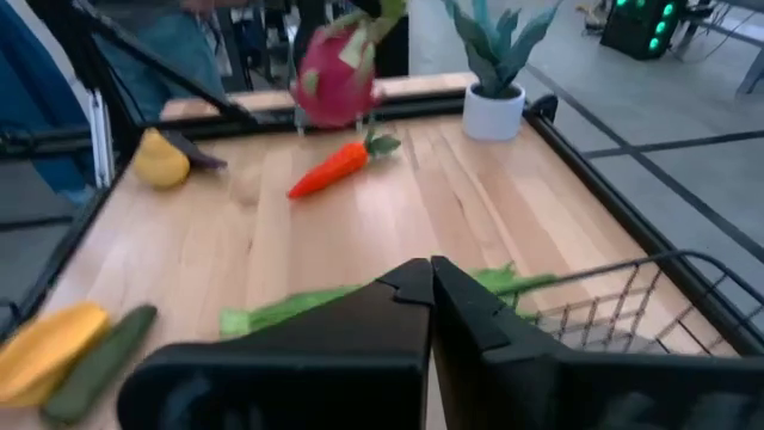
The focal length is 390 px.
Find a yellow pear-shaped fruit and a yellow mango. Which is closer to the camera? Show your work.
Yellow pear-shaped fruit: pixel (160, 161), depth ≈ 59.2 cm
Yellow mango: pixel (56, 336), depth ≈ 35.7 cm
Compare the depths: 35.7 < 59.2
Closer: yellow mango
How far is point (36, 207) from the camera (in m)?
2.231
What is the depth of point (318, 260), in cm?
48.3
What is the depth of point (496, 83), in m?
0.630
